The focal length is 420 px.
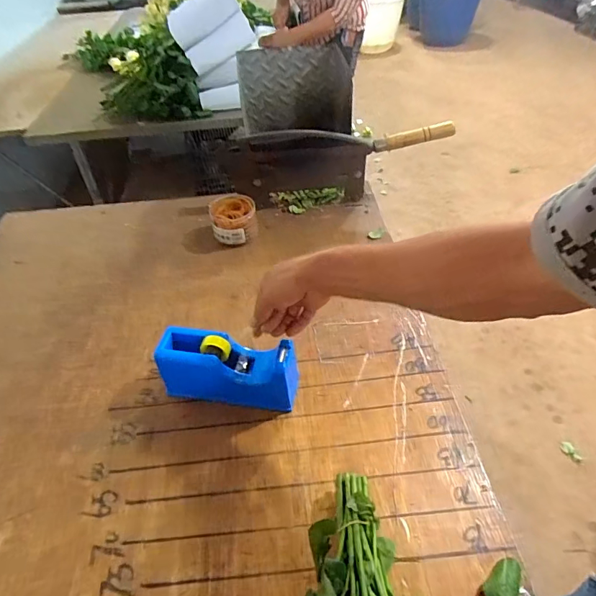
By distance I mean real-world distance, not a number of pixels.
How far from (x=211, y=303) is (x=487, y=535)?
1.792ft

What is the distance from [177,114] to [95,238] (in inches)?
22.51

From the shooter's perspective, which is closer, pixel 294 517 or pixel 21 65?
pixel 294 517

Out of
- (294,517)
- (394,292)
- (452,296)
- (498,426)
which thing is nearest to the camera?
(452,296)

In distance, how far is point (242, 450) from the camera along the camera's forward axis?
57.5 cm

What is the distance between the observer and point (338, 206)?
0.97 m

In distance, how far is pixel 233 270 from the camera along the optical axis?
83.2 centimetres

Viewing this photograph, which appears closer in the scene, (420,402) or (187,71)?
(420,402)

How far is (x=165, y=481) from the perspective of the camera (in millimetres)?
551

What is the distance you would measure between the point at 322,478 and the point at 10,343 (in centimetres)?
58.2

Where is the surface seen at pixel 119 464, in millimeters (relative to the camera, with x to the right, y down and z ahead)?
(-241, 225, 568)

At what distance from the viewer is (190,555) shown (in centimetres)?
48.8

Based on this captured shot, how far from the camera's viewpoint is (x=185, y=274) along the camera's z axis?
83.1cm

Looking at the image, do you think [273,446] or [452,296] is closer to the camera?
[452,296]

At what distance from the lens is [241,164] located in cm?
91.2

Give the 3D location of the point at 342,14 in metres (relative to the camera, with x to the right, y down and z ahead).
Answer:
(0.170, -1.085, 1.606)

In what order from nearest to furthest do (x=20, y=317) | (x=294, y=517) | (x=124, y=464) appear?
(x=294, y=517) → (x=124, y=464) → (x=20, y=317)

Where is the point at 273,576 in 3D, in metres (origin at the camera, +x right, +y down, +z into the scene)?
(-0.028, 0.311, 0.468)

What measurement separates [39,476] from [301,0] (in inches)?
71.43

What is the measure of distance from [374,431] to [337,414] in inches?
2.27

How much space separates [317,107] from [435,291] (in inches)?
35.57

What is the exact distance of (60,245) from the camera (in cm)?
87.5

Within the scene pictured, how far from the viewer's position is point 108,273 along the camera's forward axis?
2.708 ft
